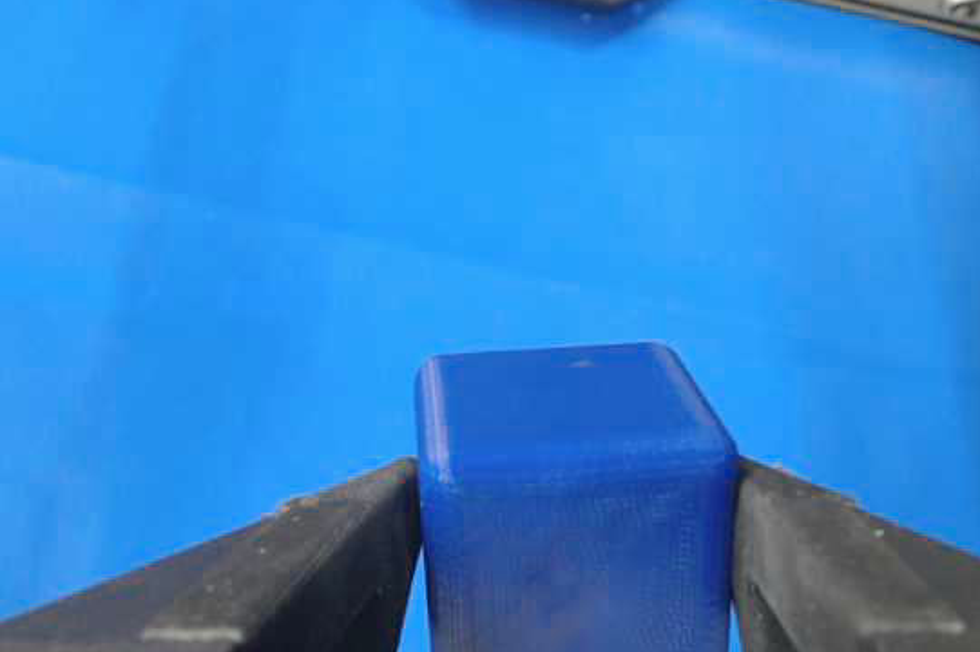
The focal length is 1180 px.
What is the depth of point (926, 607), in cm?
8.6
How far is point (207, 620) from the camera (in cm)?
8.3
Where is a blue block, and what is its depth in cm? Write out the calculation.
Pixel: (573, 518)
Endpoints: (422, 534), (735, 513)
Size in pixels = sqrt((735 - 422)^2 + (534 - 513)^2) = 314 px
Physical size ≈ 3.7 cm
Depth = focal length * physical size / size in pixels = 1180 * 3.7 / 314 = 13.9 cm
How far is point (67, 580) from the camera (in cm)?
40.9
